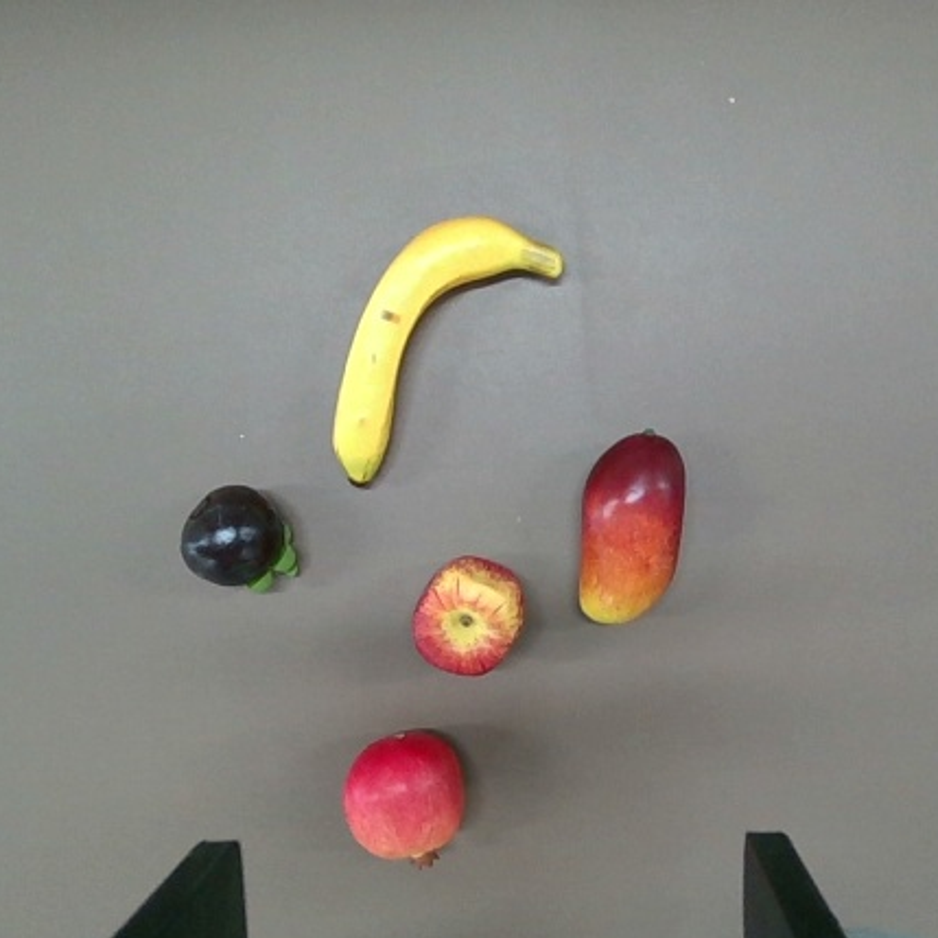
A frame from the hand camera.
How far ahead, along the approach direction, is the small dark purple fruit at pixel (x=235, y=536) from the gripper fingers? Around 34.8 cm forward.
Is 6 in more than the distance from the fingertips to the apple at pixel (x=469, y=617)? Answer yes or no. No.
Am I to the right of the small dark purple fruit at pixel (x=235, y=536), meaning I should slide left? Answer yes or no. Yes.
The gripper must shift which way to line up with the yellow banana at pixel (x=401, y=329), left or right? Left, judging by the image.
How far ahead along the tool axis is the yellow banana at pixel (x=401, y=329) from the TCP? Estimated 36.4 cm.
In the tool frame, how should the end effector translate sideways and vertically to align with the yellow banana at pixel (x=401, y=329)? Move the gripper 8.3 cm left and 15.5 cm up.
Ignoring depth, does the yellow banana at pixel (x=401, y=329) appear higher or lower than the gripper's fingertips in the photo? In the photo, the yellow banana at pixel (x=401, y=329) appears higher than the gripper's fingertips.
